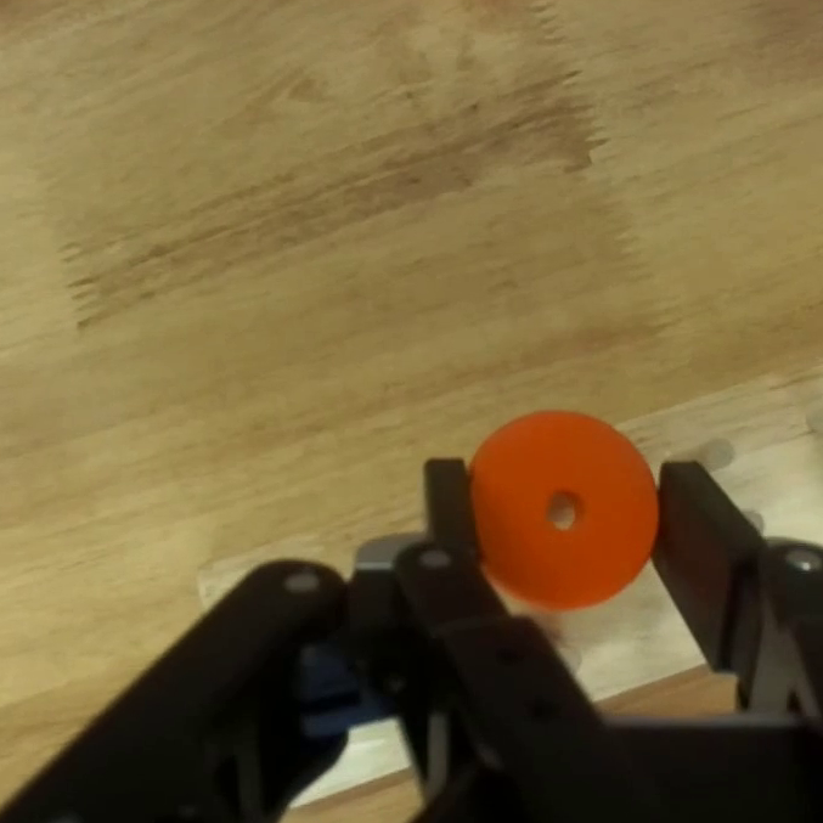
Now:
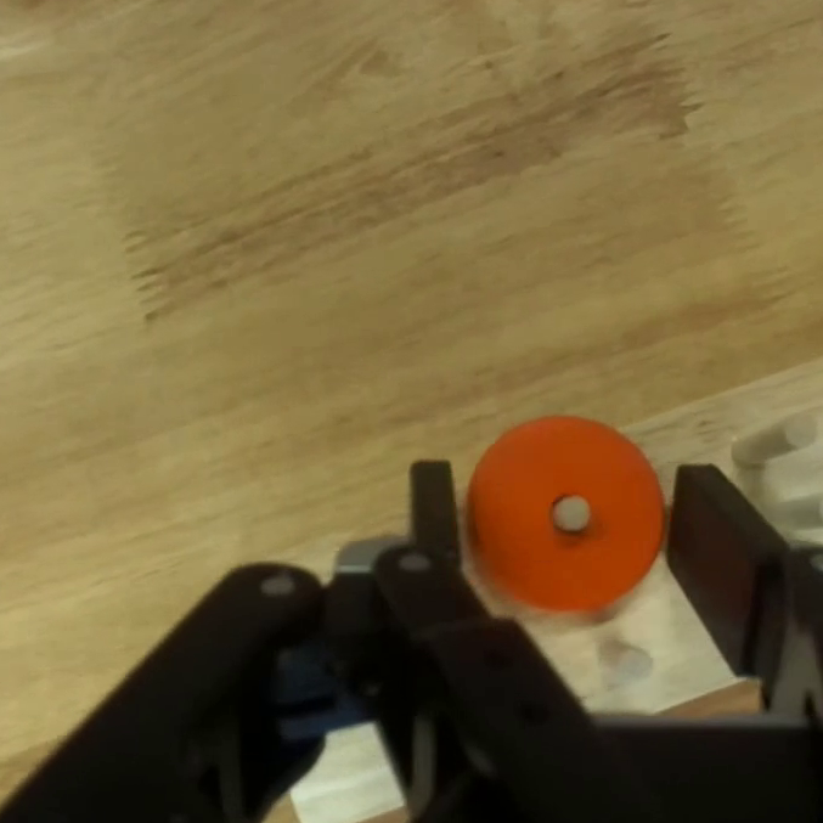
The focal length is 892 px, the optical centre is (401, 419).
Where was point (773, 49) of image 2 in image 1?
[676, 89]
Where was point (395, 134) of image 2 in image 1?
[319, 158]
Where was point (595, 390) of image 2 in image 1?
[493, 406]
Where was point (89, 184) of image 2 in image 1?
[29, 196]
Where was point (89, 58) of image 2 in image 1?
[32, 75]
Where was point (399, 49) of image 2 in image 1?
[326, 76]
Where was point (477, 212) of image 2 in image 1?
[392, 235]
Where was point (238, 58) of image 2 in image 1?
[174, 80]
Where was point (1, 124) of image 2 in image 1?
out of view
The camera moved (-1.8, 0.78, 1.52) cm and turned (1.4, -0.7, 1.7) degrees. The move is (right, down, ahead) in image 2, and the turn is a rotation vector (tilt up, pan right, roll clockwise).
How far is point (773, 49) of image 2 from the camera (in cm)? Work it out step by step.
Same point in image 1: (676, 89)
Lens distortion: small
Corrected for the turn = (676, 89) rotated by (-1.4, 0.7, -1.7) degrees = (676, 104)
Disparity in x = 676 − 773 = -97 px
Pixels from centre = 676 − 401 = 275 px
Depth = (focal length × move right − pixels from centre × move ahead) / disparity = (892 × (-1.8) − 275 × 1.52) / (-97) = (-1605.6 − 418) / (-97) = -2023.6 / (-97) = 20.9 cm
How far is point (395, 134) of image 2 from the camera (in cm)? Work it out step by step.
Same point in image 1: (319, 158)
Lens distortion: small
Corrected for the turn = (319, 158) rotated by (-1.4, 0.7, -1.7) degrees = (323, 184)
Disparity in x = 323 − 395 = -72 px
Pixels from centre = 323 − 401 = -78 px
Depth = (focal length × move right − pixels from centre × move ahead) / disparity = (892 × (-1.8) − (-78) × 1.52) / (-72) = (-1605.6 − (-118.56)) / (-72) = -1487.04 / (-72) = 20.7 cm
